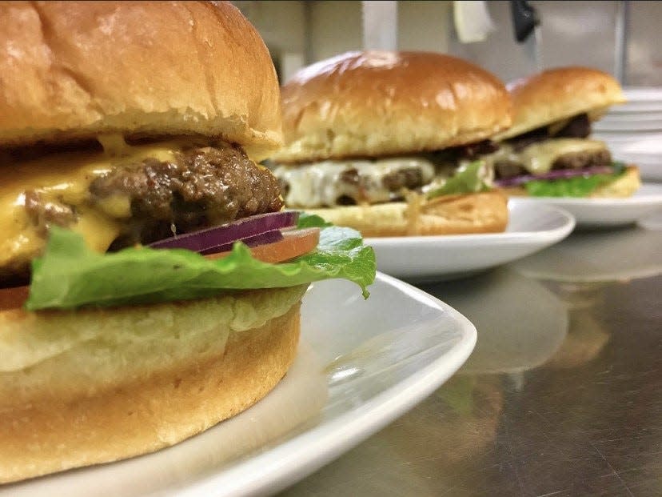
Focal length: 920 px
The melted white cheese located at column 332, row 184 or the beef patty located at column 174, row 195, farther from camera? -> the melted white cheese
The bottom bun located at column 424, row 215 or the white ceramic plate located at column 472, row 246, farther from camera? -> the bottom bun
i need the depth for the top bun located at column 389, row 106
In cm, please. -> around 45.8cm
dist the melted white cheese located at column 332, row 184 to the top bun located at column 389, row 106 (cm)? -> around 4.9cm
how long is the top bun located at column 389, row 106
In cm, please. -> around 11.5cm
